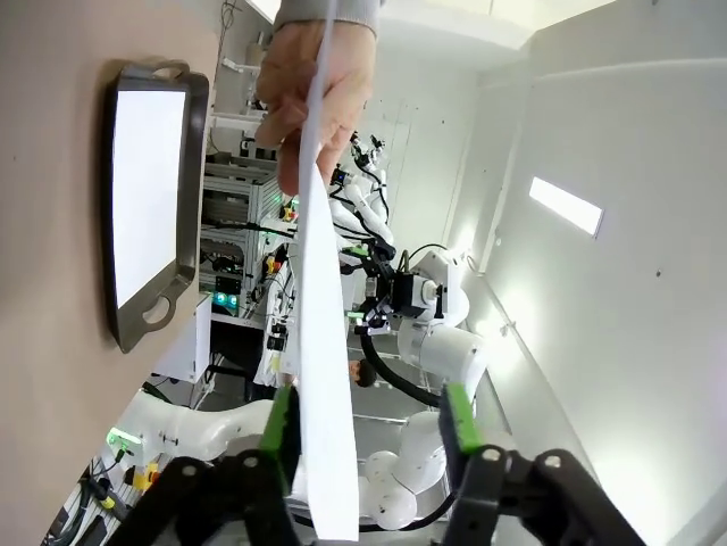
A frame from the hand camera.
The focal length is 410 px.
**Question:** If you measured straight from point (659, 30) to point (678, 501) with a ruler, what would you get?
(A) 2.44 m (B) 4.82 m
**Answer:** A

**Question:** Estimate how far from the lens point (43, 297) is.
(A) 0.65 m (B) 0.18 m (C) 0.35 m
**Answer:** C

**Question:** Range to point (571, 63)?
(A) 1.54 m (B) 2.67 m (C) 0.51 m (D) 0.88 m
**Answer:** B

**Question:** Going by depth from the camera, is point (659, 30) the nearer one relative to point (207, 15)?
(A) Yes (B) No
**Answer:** A

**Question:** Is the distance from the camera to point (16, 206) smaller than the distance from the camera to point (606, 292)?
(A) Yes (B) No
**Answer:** A

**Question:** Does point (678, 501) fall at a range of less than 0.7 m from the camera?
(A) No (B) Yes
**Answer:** A

